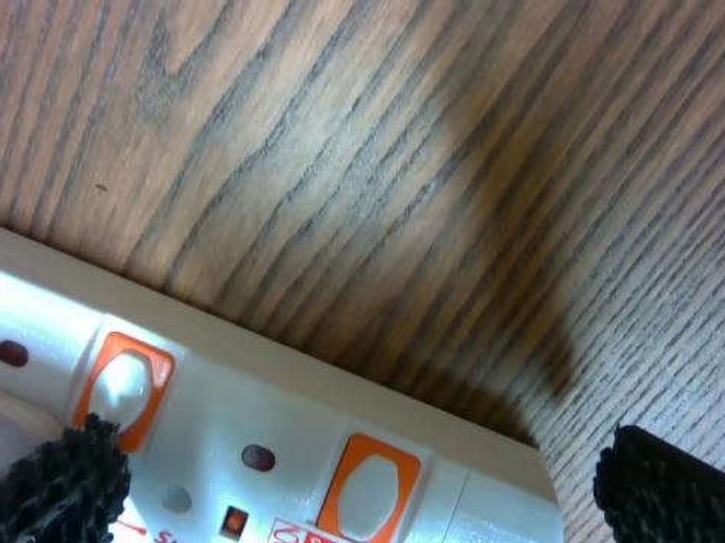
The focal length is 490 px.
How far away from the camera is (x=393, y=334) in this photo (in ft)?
0.37

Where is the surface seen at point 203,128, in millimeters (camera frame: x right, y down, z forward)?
(-35, -31, 107)

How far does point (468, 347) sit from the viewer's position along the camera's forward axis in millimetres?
112

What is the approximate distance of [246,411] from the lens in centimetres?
10.0

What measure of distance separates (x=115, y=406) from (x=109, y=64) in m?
0.07

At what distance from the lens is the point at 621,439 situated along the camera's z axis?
0.299 feet

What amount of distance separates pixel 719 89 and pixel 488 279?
5.6 centimetres

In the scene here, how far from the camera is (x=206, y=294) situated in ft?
0.39

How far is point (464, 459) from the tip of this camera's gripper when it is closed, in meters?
0.02

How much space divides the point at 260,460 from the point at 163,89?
81 millimetres

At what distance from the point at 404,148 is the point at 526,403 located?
65mm

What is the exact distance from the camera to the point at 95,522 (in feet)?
0.28

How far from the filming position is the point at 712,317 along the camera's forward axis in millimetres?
102

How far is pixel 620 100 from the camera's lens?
0.09 meters

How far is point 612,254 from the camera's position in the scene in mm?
101

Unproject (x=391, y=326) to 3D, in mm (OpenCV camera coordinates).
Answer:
(7, 13, 113)

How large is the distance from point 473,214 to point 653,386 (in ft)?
0.19

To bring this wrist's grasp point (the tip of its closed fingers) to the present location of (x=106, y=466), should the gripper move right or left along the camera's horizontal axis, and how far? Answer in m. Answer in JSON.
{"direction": "left", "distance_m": 0.048}

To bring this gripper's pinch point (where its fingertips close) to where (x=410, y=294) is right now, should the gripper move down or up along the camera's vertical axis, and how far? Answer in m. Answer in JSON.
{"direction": "up", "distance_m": 0.029}

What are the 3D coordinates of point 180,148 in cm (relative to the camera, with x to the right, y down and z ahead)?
(-4.0, -2.7, 10.9)

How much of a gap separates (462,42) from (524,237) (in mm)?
41

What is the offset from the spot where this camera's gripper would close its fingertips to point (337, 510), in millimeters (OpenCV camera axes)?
(-7, 14, 5)

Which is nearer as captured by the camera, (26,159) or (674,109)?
(674,109)
